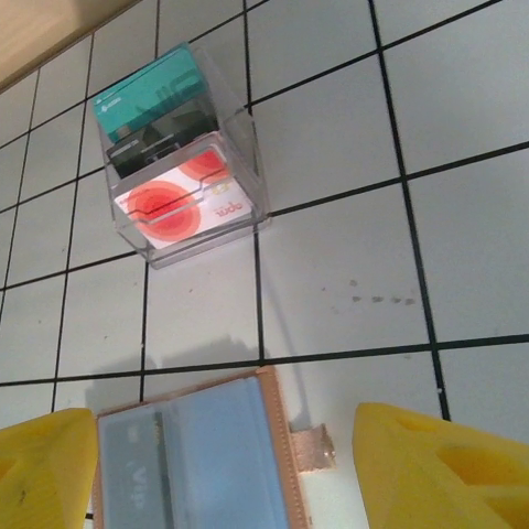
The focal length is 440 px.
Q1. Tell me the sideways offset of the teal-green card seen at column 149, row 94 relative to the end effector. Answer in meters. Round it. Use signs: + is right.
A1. -0.05

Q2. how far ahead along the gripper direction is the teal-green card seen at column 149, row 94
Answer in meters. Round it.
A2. 0.27

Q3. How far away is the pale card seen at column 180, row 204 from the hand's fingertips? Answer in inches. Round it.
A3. 9

